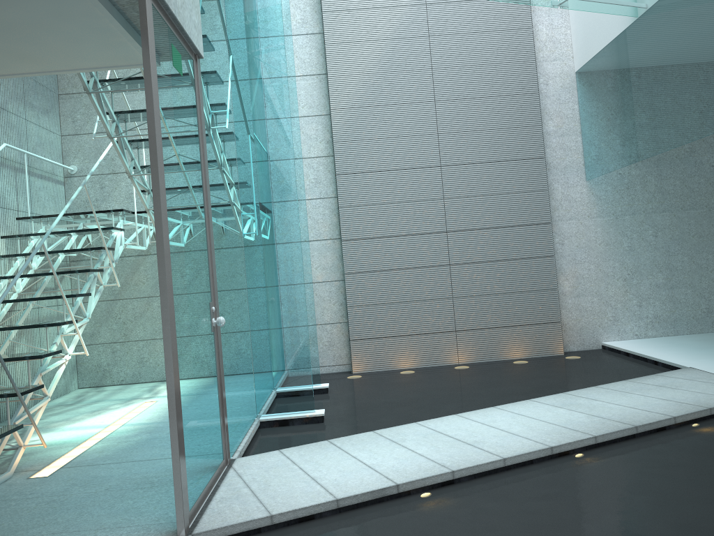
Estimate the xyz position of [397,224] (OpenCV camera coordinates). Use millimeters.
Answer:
(383, -208, 5796)

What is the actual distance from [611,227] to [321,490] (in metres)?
4.50

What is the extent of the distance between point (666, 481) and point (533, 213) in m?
3.57

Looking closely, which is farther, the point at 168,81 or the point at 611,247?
the point at 611,247

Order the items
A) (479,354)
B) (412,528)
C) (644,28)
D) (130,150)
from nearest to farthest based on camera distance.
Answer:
(412,528), (130,150), (644,28), (479,354)

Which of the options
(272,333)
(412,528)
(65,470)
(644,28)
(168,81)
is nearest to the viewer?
(412,528)

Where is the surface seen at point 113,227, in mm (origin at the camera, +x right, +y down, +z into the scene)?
(-1808, -139, 4584)

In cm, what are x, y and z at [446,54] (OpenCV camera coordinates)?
(85, -182, 586)

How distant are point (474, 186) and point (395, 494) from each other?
3741 mm

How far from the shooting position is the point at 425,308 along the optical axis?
5768 millimetres

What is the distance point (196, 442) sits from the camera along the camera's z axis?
8.26 ft

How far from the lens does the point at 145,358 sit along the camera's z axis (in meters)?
5.88

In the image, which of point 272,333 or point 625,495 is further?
point 272,333

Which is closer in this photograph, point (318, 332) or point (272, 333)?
point (272, 333)

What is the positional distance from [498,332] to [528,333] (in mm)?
281

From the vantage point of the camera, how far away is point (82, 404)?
5.03 meters

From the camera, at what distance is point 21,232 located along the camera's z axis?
16.6 ft

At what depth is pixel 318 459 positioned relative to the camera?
3000 mm

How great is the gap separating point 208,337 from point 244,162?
5.11 ft

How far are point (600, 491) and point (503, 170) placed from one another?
3795mm

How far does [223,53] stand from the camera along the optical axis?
3.92 metres

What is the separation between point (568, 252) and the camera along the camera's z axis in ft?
19.7

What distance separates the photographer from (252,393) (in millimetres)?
3940
